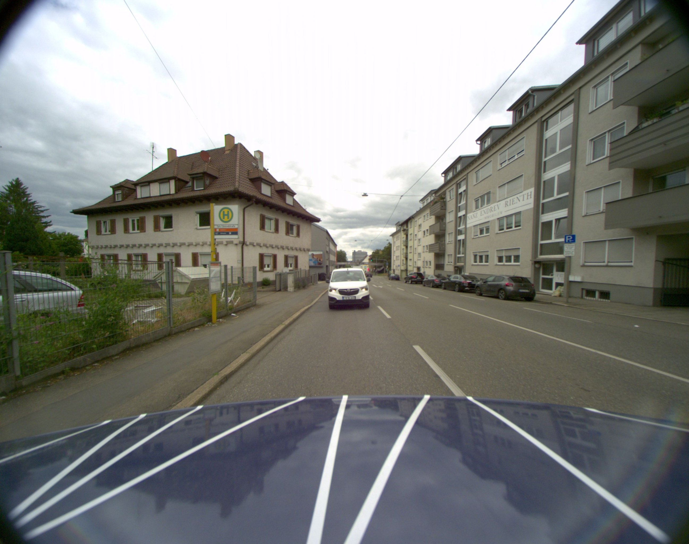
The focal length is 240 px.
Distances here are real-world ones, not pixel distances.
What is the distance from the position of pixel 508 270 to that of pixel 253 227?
65.9 feet

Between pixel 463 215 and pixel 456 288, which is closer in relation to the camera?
pixel 456 288

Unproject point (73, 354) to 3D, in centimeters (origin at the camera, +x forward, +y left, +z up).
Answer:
(368, 415, -121)

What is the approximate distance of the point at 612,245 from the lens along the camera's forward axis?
11971mm

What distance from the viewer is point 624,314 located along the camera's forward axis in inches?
390

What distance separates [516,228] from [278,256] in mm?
19173

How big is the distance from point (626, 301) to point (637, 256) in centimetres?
213

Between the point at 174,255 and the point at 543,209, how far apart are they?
26347 millimetres

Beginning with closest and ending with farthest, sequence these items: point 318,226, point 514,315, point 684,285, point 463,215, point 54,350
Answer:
point 54,350 → point 514,315 → point 684,285 → point 463,215 → point 318,226

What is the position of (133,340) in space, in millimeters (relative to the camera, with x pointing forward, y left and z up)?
(4598, 4038, -1258)

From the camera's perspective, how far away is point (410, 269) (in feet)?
167

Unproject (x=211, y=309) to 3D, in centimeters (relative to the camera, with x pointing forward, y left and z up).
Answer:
(671, 372, -97)

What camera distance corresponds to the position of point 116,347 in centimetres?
422

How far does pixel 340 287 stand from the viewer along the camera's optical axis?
1015 cm

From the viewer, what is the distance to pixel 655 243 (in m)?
10.2

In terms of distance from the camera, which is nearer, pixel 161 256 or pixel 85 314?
pixel 85 314

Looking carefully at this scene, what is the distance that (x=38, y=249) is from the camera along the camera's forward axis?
23.7m

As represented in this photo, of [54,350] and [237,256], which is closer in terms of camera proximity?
[54,350]

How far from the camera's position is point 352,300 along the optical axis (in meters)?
9.72

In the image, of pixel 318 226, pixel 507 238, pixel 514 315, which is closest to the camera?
pixel 514 315

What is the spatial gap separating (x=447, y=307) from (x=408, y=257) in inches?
1700

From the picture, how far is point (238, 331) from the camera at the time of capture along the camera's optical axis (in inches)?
256

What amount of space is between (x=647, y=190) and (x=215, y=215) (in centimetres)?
1791
